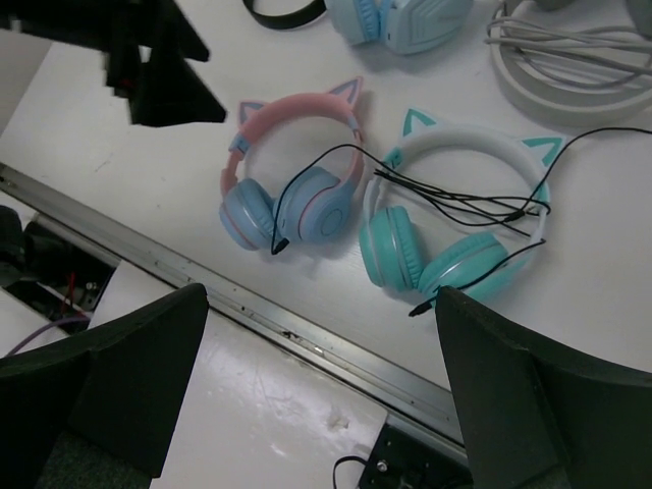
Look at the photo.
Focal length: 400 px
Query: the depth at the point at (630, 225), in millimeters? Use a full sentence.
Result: Relative to the camera, the point at (630, 225) sits at a depth of 381 mm.
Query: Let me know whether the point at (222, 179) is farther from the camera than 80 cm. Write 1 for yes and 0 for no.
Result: 0
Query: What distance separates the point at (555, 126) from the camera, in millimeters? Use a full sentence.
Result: In camera coordinates, the point at (555, 126) has a depth of 418 mm.
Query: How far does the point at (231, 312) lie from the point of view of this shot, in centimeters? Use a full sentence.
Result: The estimated depth of the point at (231, 312) from the camera is 48.7 cm.
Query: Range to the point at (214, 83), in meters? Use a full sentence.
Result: The point at (214, 83) appears at a camera distance of 0.582 m.
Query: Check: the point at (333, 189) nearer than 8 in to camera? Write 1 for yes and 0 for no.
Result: 0
